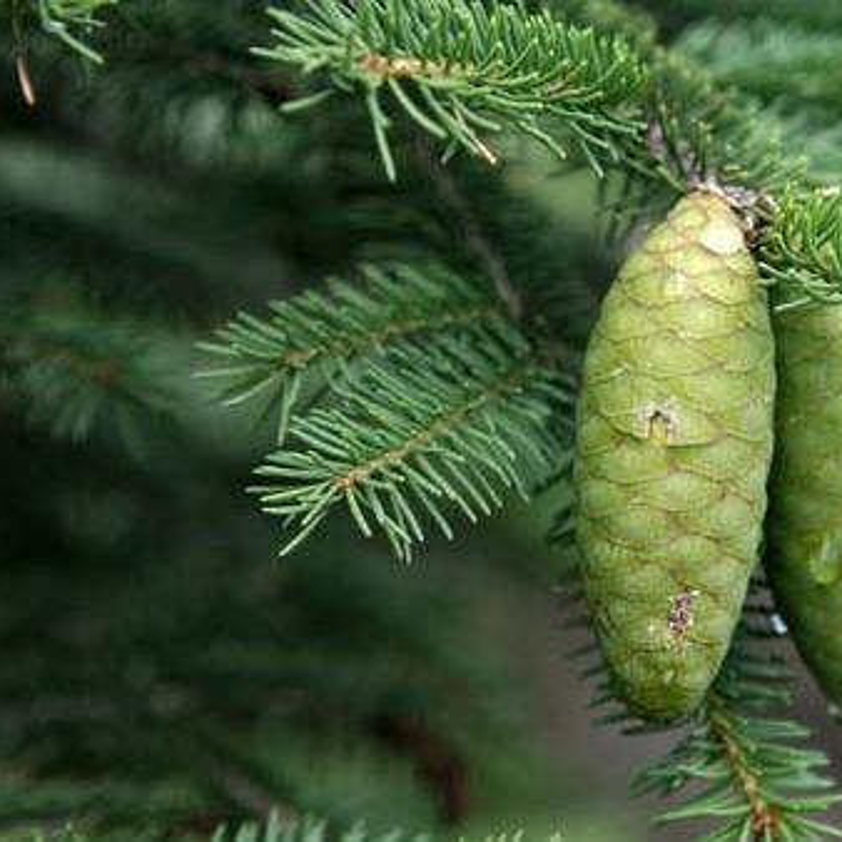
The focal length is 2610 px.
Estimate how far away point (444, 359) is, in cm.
41.2
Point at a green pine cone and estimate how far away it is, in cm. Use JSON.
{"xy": [676, 454], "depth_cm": 37.1}
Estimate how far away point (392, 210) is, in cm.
47.1
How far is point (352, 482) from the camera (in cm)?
37.4
